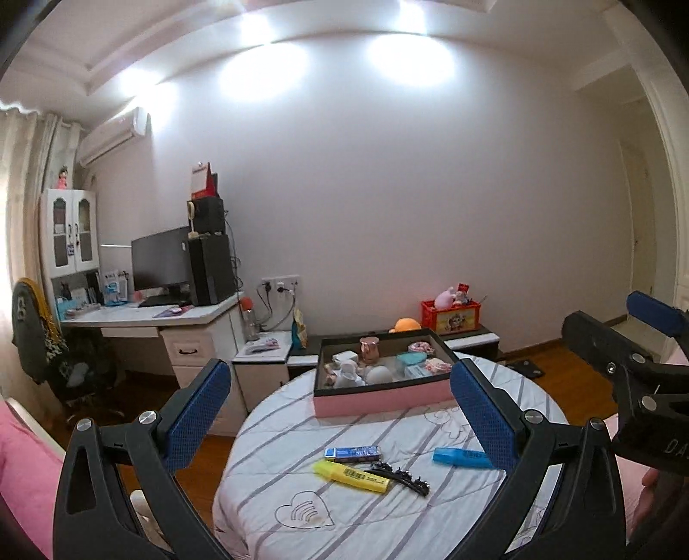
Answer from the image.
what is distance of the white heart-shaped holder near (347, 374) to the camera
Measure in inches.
It's 19.1 in away.
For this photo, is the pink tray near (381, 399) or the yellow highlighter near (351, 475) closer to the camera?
The yellow highlighter, it seems.
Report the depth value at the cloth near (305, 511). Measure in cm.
Depth: 22.6 cm.
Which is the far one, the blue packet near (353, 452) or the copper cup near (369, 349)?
Looks like the copper cup.
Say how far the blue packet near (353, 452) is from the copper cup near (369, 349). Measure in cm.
It comes to 30.1 cm.
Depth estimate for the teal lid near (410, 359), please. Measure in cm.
That's 53.1 cm.
